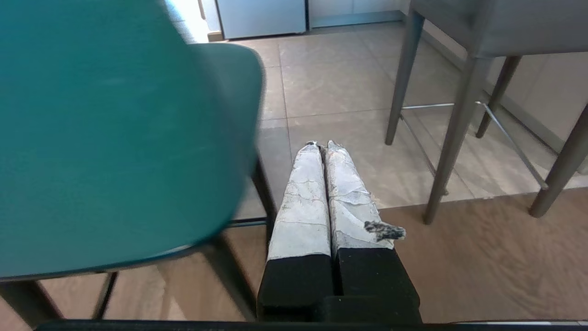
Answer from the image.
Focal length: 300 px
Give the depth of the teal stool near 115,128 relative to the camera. 175 mm, roughly.
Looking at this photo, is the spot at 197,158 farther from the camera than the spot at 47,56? Yes
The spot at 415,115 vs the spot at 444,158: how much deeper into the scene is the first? 640 mm.
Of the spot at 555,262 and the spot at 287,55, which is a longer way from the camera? Looks like the spot at 287,55.
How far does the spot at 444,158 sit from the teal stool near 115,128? Looks like 811 mm.
